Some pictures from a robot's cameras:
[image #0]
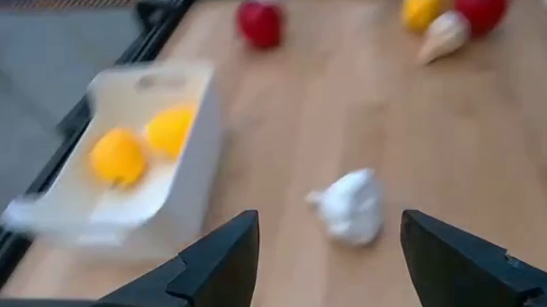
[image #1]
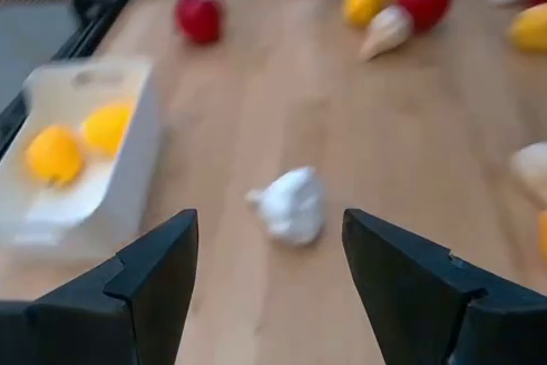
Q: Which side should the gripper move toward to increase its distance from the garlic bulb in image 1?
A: Left.
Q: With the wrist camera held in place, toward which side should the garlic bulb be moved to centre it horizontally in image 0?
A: Left.
